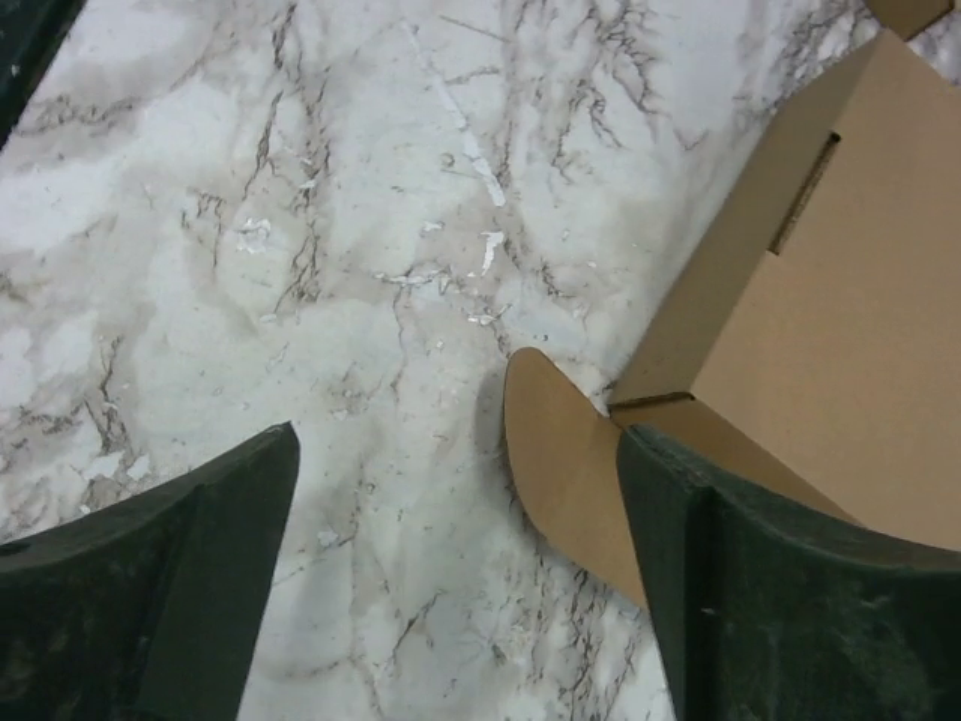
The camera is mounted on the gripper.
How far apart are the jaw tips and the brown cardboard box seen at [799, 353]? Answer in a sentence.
The gap from the gripper tips to the brown cardboard box seen at [799, 353] is around 12.4 centimetres.
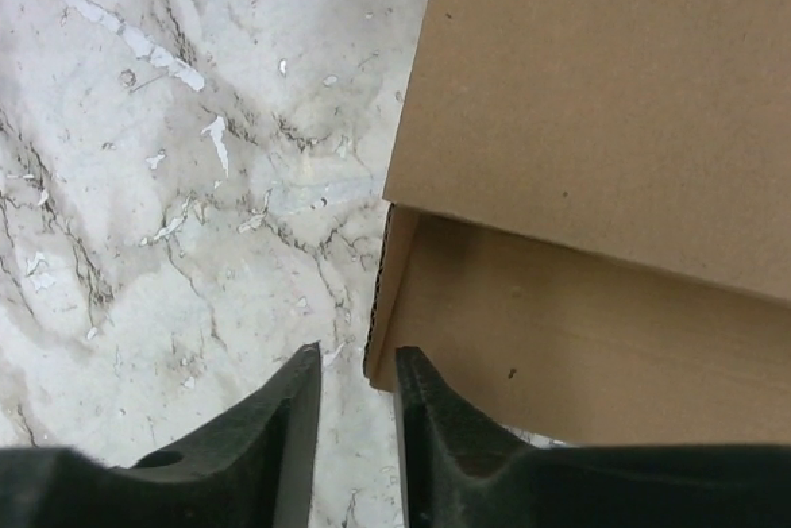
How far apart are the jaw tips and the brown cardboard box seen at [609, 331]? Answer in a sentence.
The gap from the gripper tips to the brown cardboard box seen at [609, 331] is around 7.7 centimetres.
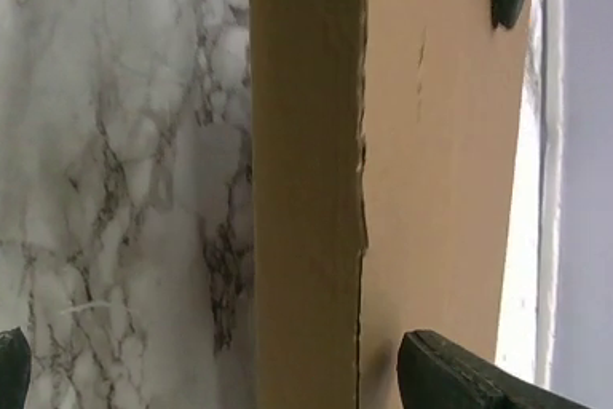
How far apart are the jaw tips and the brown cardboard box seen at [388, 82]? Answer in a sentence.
The gap from the gripper tips to the brown cardboard box seen at [388, 82] is around 7.0 centimetres.
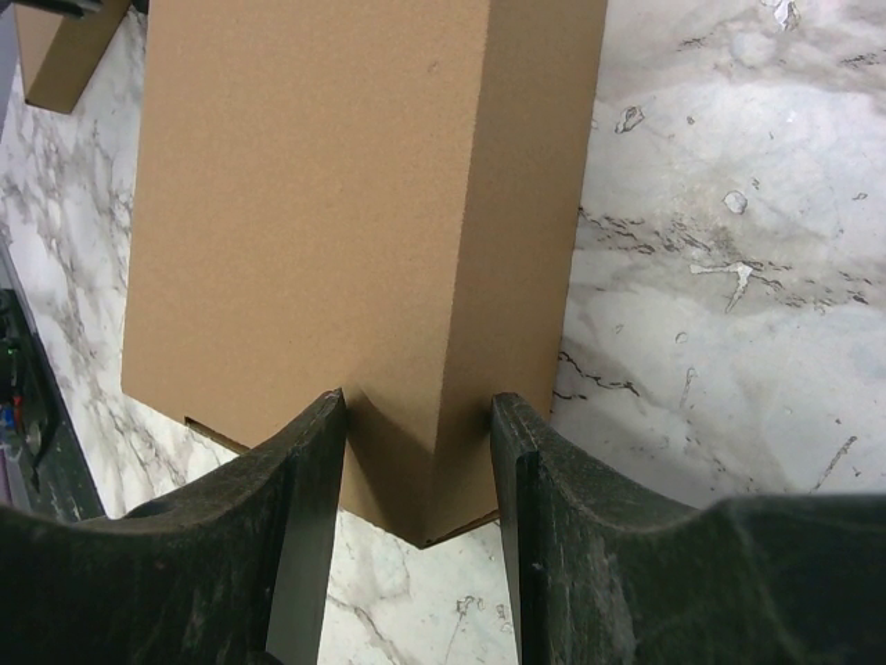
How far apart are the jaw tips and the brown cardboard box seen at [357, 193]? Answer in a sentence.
The gap from the gripper tips to the brown cardboard box seen at [357, 193] is around 5.9 centimetres.
